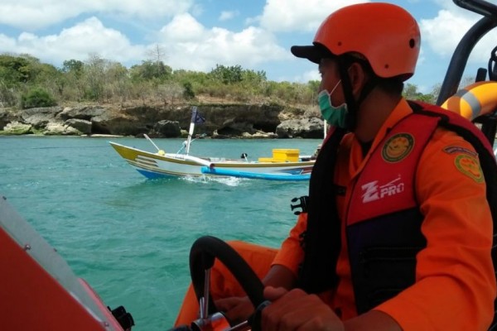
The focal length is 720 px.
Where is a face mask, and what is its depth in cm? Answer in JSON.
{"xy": [332, 110], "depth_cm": 186.9}
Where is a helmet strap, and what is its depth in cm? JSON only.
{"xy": [350, 96], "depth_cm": 182.4}
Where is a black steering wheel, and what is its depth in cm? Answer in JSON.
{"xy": [229, 261], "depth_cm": 157.1}
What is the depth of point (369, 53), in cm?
179.7
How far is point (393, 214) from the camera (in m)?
1.650
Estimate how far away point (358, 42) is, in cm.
180.1
